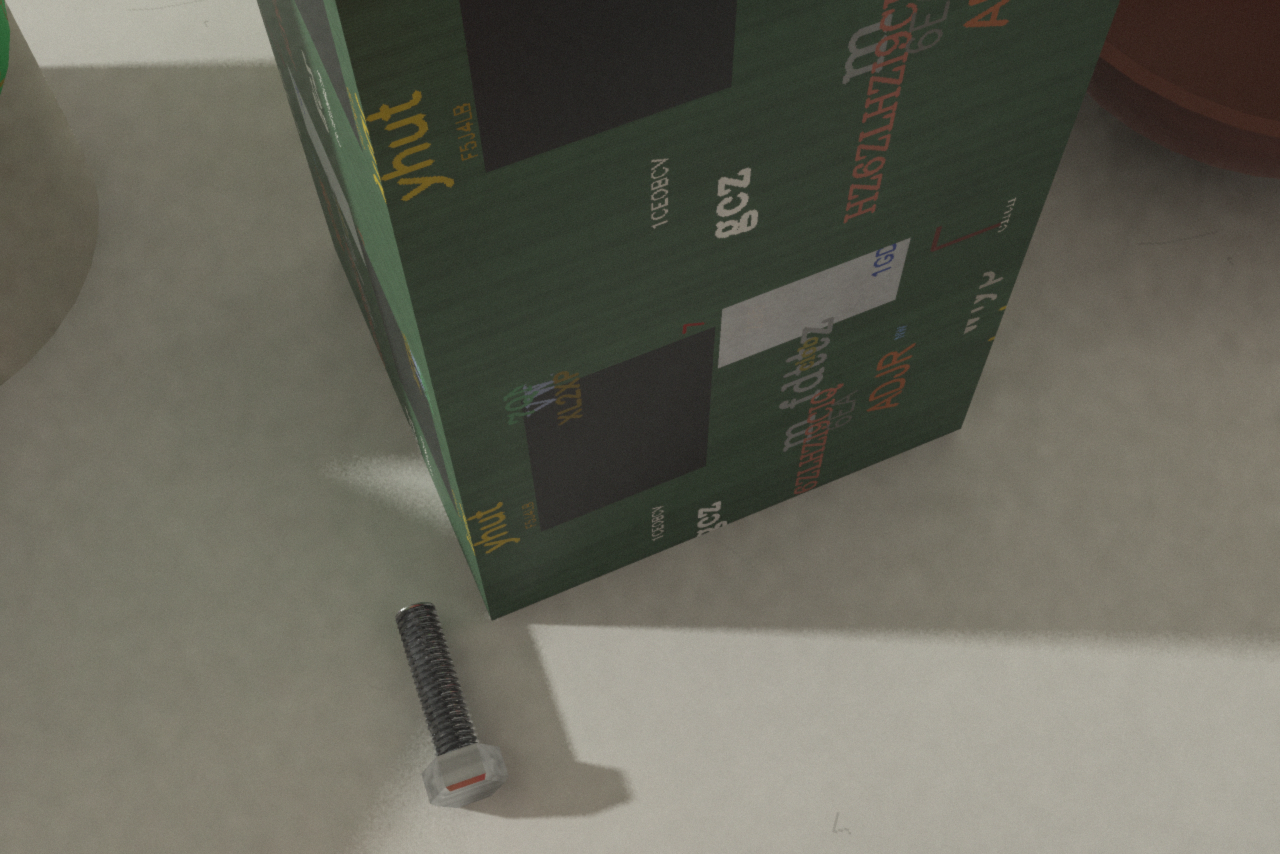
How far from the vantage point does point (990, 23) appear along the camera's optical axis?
146mm

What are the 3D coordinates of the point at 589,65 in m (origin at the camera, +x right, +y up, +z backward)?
(-0.004, 0.030, -0.127)

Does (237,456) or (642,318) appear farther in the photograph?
(237,456)

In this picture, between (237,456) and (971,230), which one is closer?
(971,230)

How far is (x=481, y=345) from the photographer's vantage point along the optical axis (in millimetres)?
156

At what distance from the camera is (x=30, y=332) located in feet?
0.77

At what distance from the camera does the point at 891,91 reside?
14.9cm

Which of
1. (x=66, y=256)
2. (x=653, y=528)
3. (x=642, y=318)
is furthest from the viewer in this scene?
(x=66, y=256)

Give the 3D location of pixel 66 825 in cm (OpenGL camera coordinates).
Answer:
(-7.6, -5.3, -20.4)

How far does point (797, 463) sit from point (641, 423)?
38mm

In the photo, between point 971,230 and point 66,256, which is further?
point 66,256

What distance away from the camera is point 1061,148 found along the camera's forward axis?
0.17 meters

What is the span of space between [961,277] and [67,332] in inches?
5.51

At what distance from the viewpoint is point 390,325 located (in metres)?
0.19

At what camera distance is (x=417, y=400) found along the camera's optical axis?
0.624 feet

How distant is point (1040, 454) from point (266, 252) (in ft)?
0.41

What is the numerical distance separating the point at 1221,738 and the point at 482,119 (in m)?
0.14

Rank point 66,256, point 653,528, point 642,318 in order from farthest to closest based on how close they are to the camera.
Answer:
1. point 66,256
2. point 653,528
3. point 642,318

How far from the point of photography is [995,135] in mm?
164

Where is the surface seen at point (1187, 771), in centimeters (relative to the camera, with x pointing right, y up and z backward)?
(7.4, -4.6, -20.6)

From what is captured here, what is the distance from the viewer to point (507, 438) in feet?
0.57

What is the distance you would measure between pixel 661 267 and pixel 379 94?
0.04m

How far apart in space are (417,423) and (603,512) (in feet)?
0.10
